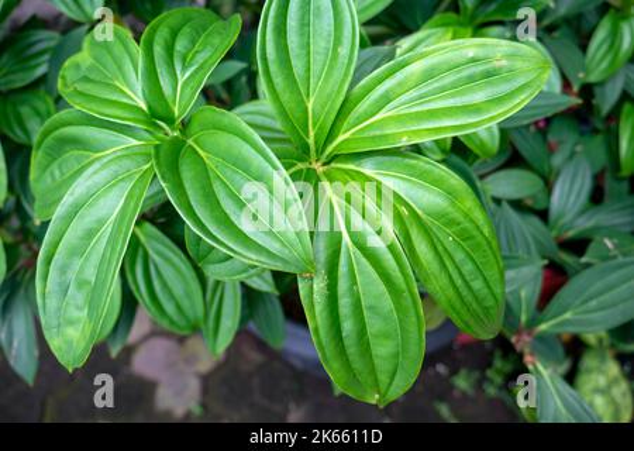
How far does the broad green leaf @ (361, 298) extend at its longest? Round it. 6 inches.
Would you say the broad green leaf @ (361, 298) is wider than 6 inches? No.
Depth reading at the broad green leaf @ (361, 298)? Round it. 21 inches.
